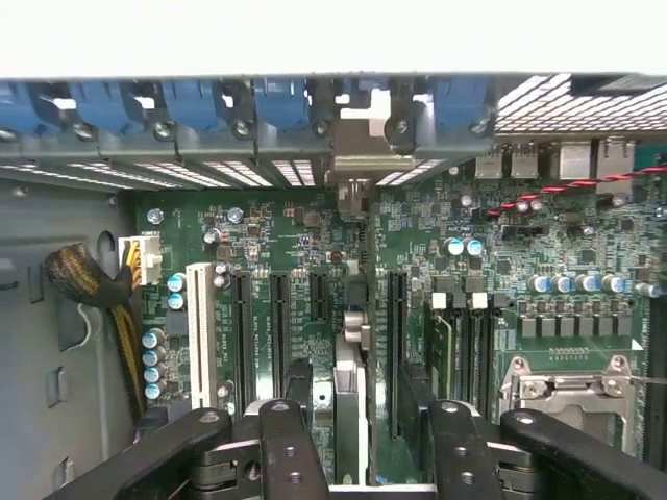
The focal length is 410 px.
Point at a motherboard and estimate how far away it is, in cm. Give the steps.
Location: (513, 292)
Edge pixels: (144, 339), (648, 312)
Apparent span = sqrt((648 - 144)^2 + (339 - 312)^2) = 505 px
True span: about 27.1 cm
Distance from the camera = focal length * true span / apparent span = 410 * 27.1 / 505 = 22.0 cm
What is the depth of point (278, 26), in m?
0.06
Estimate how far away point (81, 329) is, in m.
0.17
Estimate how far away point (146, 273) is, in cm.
19.5
